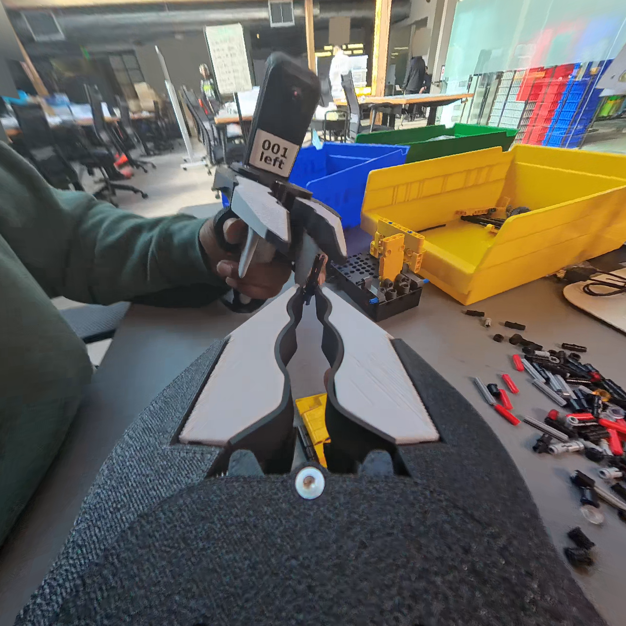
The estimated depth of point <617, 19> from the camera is 2722mm.
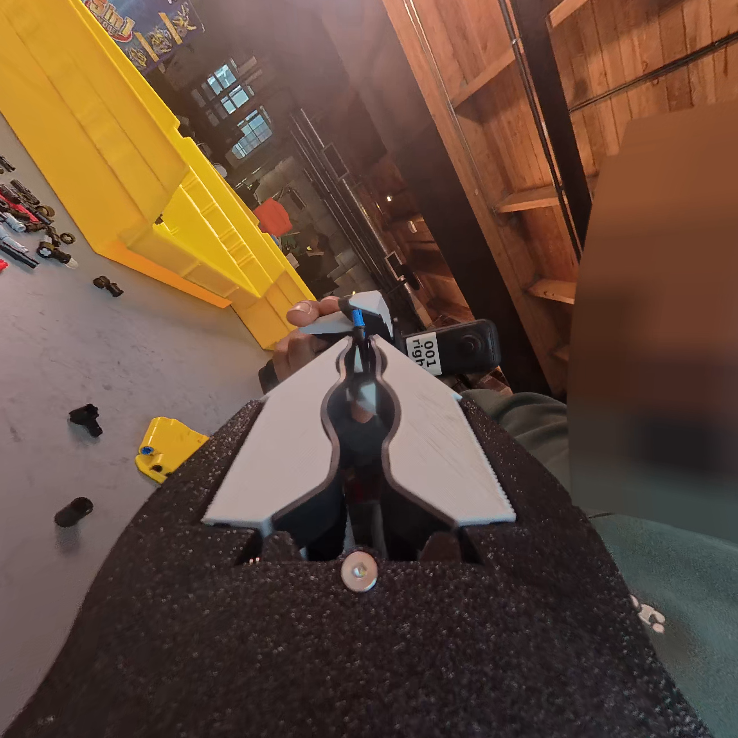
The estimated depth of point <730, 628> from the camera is 180mm.
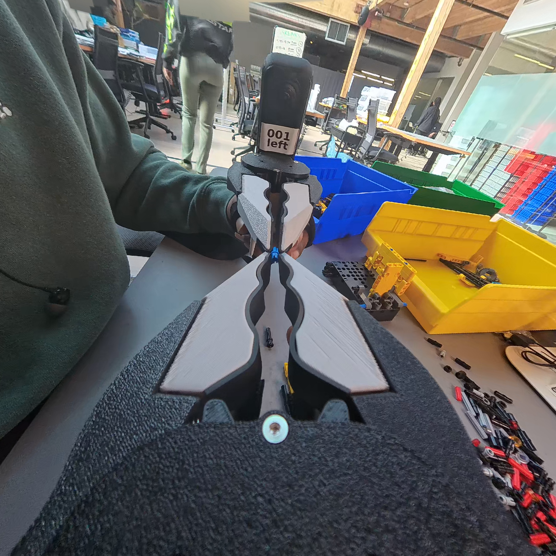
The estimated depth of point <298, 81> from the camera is 201mm.
